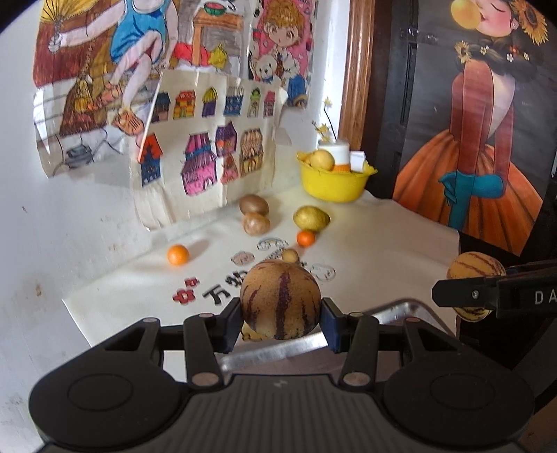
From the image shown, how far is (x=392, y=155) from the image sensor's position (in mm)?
860

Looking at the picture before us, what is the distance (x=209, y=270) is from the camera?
1.294ft

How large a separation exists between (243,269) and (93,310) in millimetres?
242

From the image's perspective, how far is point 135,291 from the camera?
32.9 cm

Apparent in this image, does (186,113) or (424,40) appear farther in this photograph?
(424,40)

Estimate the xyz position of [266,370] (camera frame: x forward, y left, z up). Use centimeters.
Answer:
(24.8, 1.6, -13.6)

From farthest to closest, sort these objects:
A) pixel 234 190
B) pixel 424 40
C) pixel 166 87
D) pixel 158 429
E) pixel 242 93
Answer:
pixel 424 40 > pixel 234 190 > pixel 242 93 > pixel 166 87 > pixel 158 429

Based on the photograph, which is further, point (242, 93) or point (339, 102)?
point (339, 102)

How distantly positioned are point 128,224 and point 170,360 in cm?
23.3

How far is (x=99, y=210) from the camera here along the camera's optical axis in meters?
0.312

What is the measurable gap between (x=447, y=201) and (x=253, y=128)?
735 millimetres

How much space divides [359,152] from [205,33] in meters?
0.510

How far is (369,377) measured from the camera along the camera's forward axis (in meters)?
0.060

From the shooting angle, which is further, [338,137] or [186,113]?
[338,137]

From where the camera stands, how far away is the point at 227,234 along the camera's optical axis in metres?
0.489

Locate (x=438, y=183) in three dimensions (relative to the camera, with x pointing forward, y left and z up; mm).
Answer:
(798, -571, 213)

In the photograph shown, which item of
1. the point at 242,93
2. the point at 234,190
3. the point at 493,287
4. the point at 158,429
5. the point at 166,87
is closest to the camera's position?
the point at 158,429

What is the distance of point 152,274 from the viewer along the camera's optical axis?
1.200ft

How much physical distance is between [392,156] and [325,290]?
0.709 meters

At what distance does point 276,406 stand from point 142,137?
15.61 inches

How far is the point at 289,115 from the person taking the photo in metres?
0.610

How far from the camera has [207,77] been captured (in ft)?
1.186

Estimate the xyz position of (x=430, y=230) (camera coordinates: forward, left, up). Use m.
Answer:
(0.587, -0.384, 0.029)
